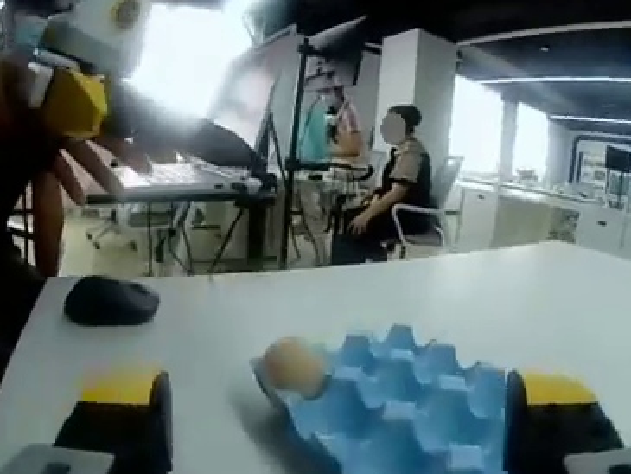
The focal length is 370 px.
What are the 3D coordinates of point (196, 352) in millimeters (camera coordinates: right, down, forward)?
(-102, 99, 288)

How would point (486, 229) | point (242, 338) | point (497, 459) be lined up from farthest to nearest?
1. point (486, 229)
2. point (242, 338)
3. point (497, 459)

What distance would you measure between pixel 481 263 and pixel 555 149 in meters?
5.85

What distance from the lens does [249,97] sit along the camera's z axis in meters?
0.56

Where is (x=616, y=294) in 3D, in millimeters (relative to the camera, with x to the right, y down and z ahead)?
(507, 113, 459)

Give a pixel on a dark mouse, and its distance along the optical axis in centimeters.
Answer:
[111, 300], 30.8 centimeters

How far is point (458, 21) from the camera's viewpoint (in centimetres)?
342.9

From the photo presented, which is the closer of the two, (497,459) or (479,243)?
(497,459)

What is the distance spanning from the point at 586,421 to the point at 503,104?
237.81 inches

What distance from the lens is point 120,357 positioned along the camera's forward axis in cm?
25.7

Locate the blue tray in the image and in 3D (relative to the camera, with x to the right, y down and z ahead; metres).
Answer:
(419,445), at (0.052, 0.110, 0.163)

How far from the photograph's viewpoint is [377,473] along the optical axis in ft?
0.50

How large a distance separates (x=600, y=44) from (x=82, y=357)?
483.4 cm

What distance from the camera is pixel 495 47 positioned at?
3.92 metres

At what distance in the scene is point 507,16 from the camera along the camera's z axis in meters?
3.00

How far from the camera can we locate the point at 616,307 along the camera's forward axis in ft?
1.34

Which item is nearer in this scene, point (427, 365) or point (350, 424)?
point (350, 424)

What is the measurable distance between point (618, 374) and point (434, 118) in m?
4.38

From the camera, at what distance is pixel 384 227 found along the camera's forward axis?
6.632 ft
